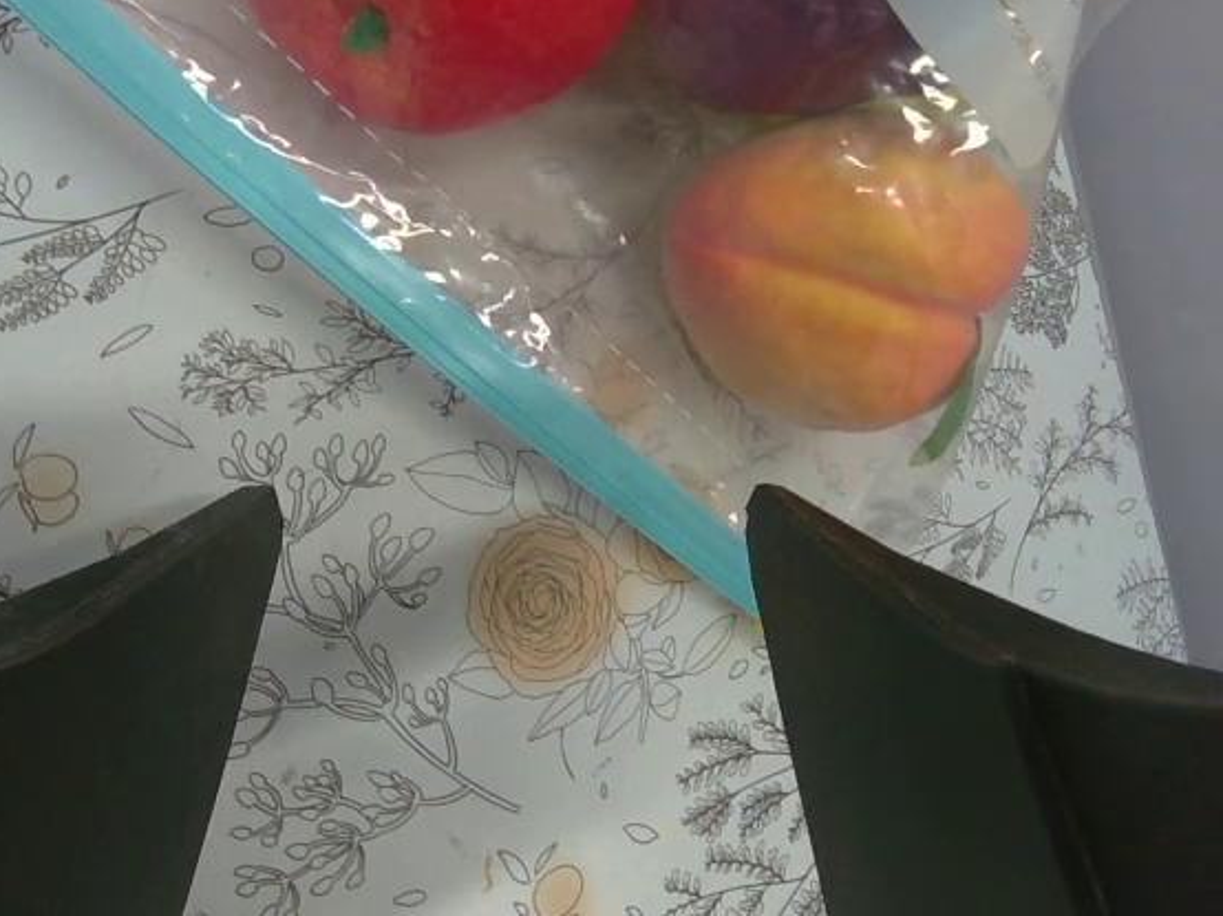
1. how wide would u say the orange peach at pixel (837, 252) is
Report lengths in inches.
~2.7in
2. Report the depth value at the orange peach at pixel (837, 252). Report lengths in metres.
~0.173m
